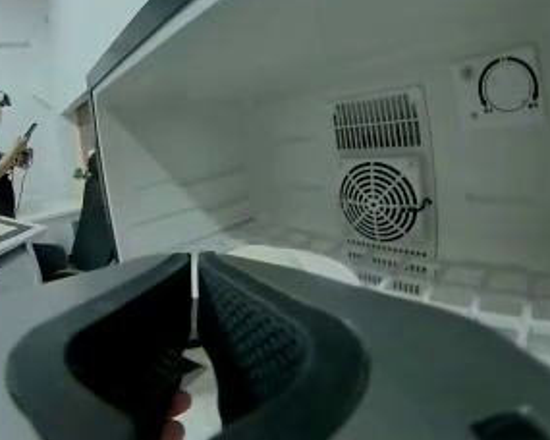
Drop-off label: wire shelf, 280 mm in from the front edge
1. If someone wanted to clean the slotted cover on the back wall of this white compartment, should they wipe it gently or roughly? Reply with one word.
Gently
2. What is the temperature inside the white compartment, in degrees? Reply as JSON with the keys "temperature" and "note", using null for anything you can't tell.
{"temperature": null, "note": "The photo can't show how warm or cold it is inside."}
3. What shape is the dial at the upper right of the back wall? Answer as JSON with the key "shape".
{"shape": "round"}
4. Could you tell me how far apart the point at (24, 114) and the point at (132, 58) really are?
~2676 mm
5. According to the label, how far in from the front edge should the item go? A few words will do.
280 mm in
